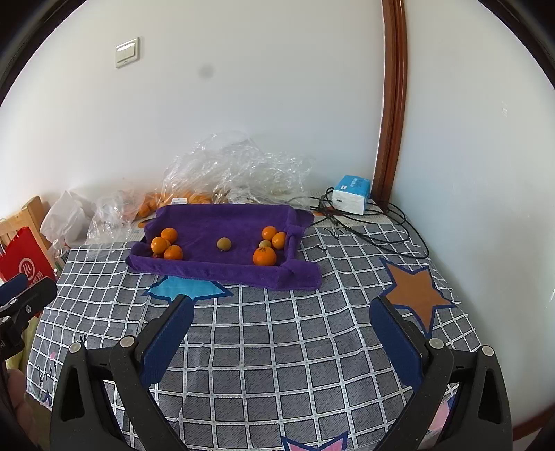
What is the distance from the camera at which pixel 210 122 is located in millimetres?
518

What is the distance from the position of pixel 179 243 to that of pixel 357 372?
0.421 m

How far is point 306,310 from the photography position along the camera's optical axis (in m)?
0.317

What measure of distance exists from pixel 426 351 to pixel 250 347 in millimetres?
255

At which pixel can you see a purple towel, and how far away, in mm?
(225, 215), 508 mm

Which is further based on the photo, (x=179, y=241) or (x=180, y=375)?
(x=179, y=241)

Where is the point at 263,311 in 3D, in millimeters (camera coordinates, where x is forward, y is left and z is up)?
(317, 28, -116)

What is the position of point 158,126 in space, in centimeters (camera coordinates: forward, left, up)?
(49.3, 36.1, 32.5)

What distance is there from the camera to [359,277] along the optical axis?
1.200 feet

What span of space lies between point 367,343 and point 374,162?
23.17 inches

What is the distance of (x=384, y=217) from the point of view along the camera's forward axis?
54.4 centimetres

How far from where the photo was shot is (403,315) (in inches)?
11.42

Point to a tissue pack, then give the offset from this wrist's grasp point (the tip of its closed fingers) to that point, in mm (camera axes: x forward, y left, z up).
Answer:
(350, 194), offset (390, -176, 143)

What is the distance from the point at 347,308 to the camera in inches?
11.98

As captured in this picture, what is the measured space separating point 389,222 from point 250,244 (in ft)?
1.214

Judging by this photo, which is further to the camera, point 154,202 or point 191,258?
point 154,202

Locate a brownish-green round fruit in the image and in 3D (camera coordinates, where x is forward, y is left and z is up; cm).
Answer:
(224,244), at (41.4, 11.3, -1.5)

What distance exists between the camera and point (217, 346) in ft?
0.864

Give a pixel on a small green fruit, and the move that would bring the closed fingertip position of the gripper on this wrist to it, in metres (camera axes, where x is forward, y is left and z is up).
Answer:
(264,244), offset (0.283, 0.033, 0.022)

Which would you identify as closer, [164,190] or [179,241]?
[179,241]

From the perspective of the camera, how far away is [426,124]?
410 mm
